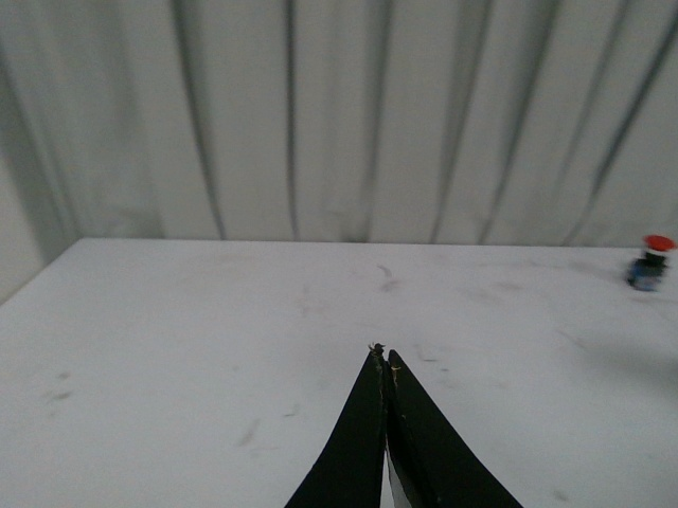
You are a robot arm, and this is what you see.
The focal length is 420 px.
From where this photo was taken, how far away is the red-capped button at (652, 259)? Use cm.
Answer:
58.2 centimeters
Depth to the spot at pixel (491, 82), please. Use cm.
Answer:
54.5 centimeters
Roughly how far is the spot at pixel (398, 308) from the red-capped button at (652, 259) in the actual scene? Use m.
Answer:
0.362 meters
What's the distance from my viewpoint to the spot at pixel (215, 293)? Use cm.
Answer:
58.3 centimeters
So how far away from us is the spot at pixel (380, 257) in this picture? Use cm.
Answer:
67.4 centimeters
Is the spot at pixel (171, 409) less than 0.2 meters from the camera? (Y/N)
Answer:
N
